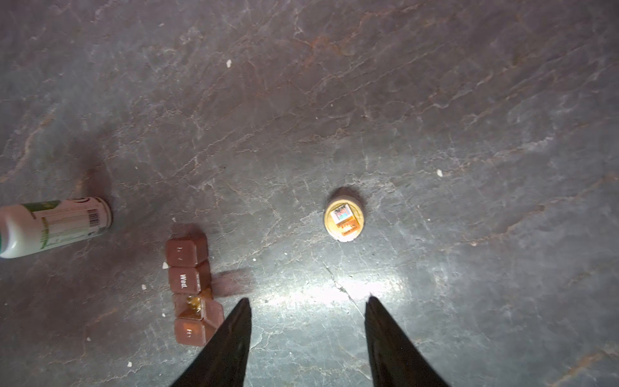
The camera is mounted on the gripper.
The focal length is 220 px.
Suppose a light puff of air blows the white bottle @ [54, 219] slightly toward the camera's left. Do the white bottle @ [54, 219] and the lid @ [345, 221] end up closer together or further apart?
further apart

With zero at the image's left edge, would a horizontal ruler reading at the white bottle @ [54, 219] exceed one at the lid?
no

